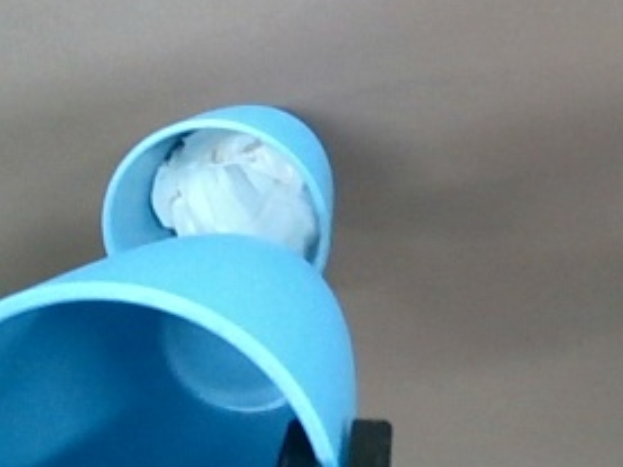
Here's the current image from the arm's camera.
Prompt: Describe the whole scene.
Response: Two blue cups are seen against a plain brownish-grey surface. The nearer one is empty and gripped by dark fingers at the bottom edge of the photo, and it partly covers the other one. The cup behind contains a crumpled, white, thin-looking material.

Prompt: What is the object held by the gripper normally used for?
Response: It is normally used for holding drinks.

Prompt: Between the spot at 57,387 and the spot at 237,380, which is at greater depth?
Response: The spot at 237,380

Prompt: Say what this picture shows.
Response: A gripper holds an empty blue cup close to another blue cup that has crumpled white material inside.

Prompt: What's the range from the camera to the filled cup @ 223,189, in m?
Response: About 0.345 meters

